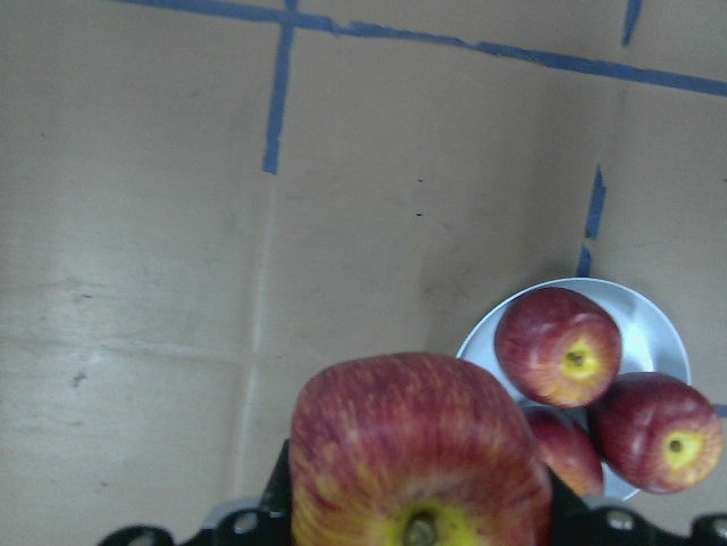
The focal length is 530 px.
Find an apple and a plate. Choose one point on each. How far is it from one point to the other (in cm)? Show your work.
Apple: at (415, 449), depth ≈ 12.4 cm
Plate: at (650, 336), depth ≈ 39.2 cm
Gap in the image plane ≈ 20.1 cm
Depth gap = 39.2 − 12.4 = 26.8 cm
Total distance = √(gap in the image plane² + depth gap²) = √(20.1² + 26.8²) = 33.5 cm
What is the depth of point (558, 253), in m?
0.387
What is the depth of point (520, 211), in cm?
38.1
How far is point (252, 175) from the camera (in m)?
0.366
